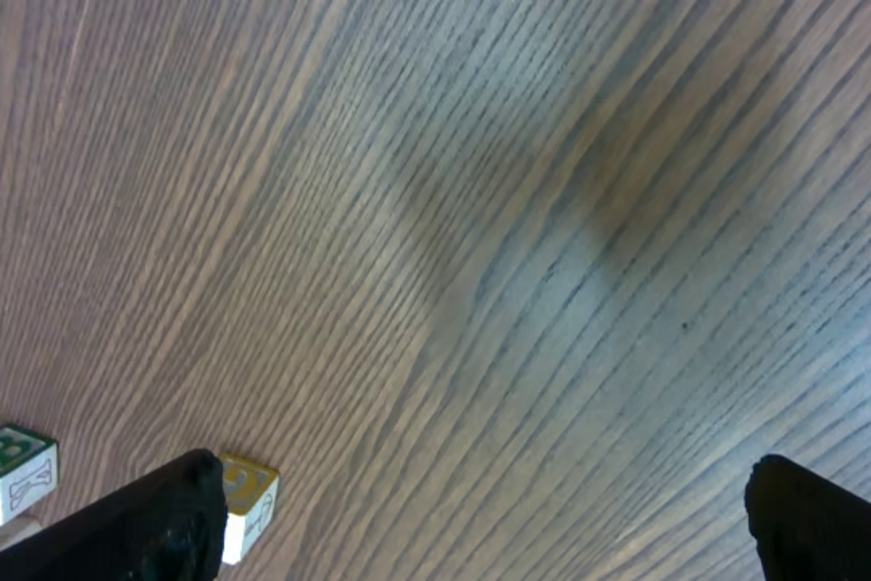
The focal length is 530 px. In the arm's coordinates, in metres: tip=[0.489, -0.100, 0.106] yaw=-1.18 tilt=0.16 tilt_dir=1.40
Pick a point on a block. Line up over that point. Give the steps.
Block: at (21, 451)
Where the gripper would land: (538, 283)
Offset right in the image ≈ -0.253 m
Offset up in the image ≈ -0.100 m
Image right, in the arm's axes = (cos(yaw), sin(yaw)) = (cos(-1.18), sin(-1.18)) = (0.381, -0.925)
Image up, in the arm's axes = (-sin(yaw), cos(yaw)) = (0.925, 0.381)
Move = offset right × image right + offset up × image up = -0.253 × (0.381, -0.925) + (-0.100) × (0.925, 0.381) = (-0.189, 0.196) m
Goal = tip + move = (0.489, -0.100) + (-0.189, 0.196) = (0.300, 0.096) m
Length of the move = √((-0.189)² + 0.196²) = 0.272 m
Lined up already (within 0.02 m)? 0.272 ≥ 0.02, so no
